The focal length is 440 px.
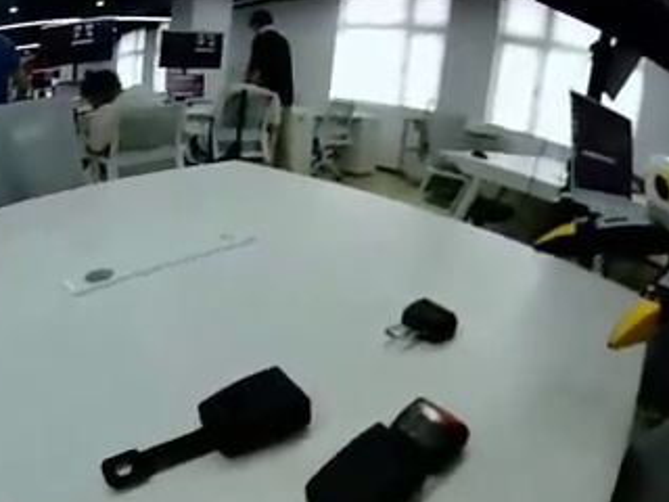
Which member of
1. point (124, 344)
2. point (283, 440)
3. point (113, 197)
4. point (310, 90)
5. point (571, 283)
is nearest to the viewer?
point (283, 440)

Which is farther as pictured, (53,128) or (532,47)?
(532,47)

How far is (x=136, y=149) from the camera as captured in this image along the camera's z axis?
7.541ft

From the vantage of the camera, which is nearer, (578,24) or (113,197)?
(113,197)

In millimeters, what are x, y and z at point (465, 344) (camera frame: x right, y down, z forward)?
(141, 97, 453)

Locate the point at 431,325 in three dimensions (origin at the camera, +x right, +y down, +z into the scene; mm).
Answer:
(102, 76, 450)

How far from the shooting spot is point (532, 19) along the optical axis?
3.792 metres

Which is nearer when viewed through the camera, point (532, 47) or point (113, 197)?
point (113, 197)

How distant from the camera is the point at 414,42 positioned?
465.5cm

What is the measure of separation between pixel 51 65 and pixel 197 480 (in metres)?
3.543

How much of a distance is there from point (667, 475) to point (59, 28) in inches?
147.50

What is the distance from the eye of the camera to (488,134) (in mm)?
4240

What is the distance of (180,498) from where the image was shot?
237mm

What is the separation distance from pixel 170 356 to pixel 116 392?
68mm

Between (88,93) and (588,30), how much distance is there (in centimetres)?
424.6

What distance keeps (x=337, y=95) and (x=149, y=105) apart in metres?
3.551

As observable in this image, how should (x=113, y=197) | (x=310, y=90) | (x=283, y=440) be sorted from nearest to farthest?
(x=283, y=440) → (x=113, y=197) → (x=310, y=90)

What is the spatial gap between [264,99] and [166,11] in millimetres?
4153

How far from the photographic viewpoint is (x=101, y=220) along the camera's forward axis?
73.6cm

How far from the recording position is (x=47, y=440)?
0.850ft

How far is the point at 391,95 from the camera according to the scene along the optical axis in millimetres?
4965

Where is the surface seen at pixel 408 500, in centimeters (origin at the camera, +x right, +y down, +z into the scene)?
(5.1, 16.2, 25.5)

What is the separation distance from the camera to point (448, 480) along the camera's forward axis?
27.4 cm
